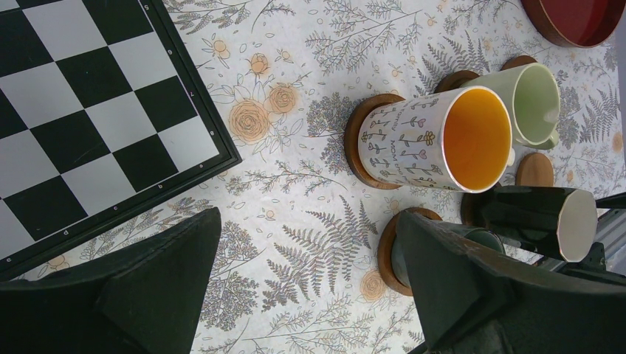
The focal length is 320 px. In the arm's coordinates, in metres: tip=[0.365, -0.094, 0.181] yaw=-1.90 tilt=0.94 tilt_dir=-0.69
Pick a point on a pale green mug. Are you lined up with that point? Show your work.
Pale green mug: pixel (525, 97)
Where the gripper would land if lowered vertically: (235, 197)
Offset right in the picture ≈ 0.320 m
Offset up in the picture ≈ 0.114 m
Picture right, in the arm's axes = (cos(yaw), sin(yaw)) = (cos(-1.90), sin(-1.90)) = (-0.323, -0.946)
Picture up, in the arm's axes = (-sin(yaw), cos(yaw)) = (0.946, -0.323)
Move = offset right × picture right + offset up × picture up = 0.320 × (-0.323, -0.946) + 0.114 × (0.946, -0.323) = (0.004, -0.340) m
New position = tip + move = (0.365, -0.094) + (0.004, -0.340) = (0.369, -0.434) m
Length of the move = √(0.004² + (-0.340)²) = 0.340 m
Lined up (within 0.02 m)? 0.340 ≥ 0.02, so no
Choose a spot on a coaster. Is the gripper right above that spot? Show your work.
Coaster: pixel (381, 99)
Where the gripper would land if lowered vertically: (235, 197)
Offset right in the picture ≈ 0.159 m
Offset up in the picture ≈ 0.106 m
Picture right, in the arm's axes = (cos(yaw), sin(yaw)) = (cos(-1.90), sin(-1.90)) = (-0.323, -0.946)
Picture up, in the arm's axes = (-sin(yaw), cos(yaw)) = (0.946, -0.323)
Move = offset right × picture right + offset up × picture up = 0.159 × (-0.323, -0.946) + 0.106 × (0.946, -0.323) = (0.049, -0.185) m
New position = tip + move = (0.365, -0.094) + (0.049, -0.185) = (0.414, -0.279) m
Length of the move = √(0.049² + (-0.185)²) = 0.191 m
Lined up (within 0.02 m)? 0.191 ≥ 0.02, so no
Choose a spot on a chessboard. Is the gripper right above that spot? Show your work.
Chessboard: pixel (116, 139)
Where the gripper would land if lowered vertically: (235, 197)
Offset right in the picture ≈ -0.093 m
Offset up in the picture ≈ 0.047 m
Picture right, in the arm's axes = (cos(yaw), sin(yaw)) = (cos(-1.90), sin(-1.90)) = (-0.323, -0.946)
Picture up, in the arm's axes = (-sin(yaw), cos(yaw)) = (0.946, -0.323)
Move = offset right × picture right + offset up × picture up = -0.093 × (-0.323, -0.946) + 0.047 × (0.946, -0.323) = (0.075, 0.073) m
New position = tip + move = (0.365, -0.094) + (0.075, 0.073) = (0.440, -0.021) m
Length of the move = √(0.075² + 0.073²) = 0.105 m
Lined up (within 0.02 m)? 0.105 ≥ 0.02, so no
